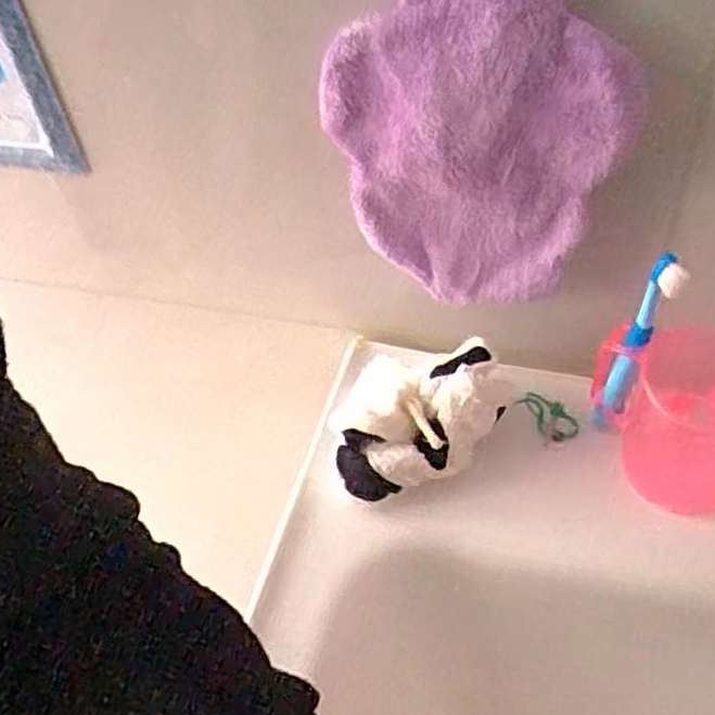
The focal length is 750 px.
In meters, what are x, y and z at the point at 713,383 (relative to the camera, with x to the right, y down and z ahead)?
(0.209, 0.015, 0.443)

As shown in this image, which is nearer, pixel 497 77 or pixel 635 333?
pixel 497 77

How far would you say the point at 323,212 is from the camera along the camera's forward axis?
478 millimetres

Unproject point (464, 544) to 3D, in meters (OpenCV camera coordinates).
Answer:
(0.065, 0.112, 0.459)

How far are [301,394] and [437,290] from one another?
0.580 feet

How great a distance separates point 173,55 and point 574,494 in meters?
0.369

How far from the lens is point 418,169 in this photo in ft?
1.339

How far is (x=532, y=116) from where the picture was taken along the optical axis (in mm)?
368

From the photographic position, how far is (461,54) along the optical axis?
0.364 m

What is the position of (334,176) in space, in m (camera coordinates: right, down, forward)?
(-0.014, -0.108, 0.446)

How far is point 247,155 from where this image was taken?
48.5cm

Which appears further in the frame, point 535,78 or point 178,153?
point 178,153

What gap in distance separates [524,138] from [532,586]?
0.257 metres

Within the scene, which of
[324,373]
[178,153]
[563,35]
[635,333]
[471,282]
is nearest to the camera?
[563,35]

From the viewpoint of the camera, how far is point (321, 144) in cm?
43.3

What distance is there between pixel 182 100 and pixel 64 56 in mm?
90

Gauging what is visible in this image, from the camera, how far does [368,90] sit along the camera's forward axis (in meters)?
0.389

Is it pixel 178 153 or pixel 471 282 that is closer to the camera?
pixel 471 282

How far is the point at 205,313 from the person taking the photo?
1.964 ft

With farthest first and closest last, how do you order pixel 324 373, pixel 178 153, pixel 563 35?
pixel 324 373 → pixel 178 153 → pixel 563 35

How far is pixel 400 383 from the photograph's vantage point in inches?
18.81

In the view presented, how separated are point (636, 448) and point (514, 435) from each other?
0.073m

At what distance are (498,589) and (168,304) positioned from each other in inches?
13.19
